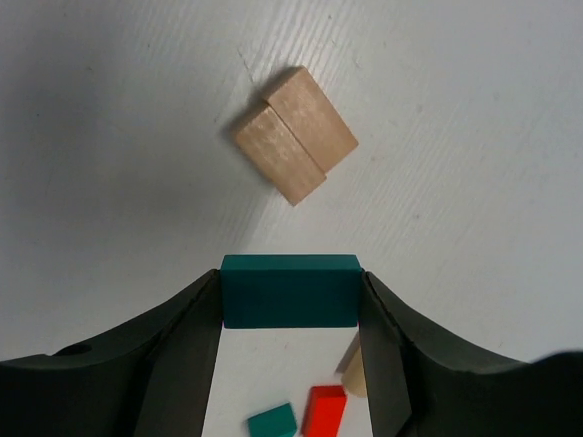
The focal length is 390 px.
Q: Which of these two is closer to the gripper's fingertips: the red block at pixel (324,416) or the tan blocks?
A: tan blocks
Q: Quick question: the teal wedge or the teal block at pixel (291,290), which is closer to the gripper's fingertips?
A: teal block
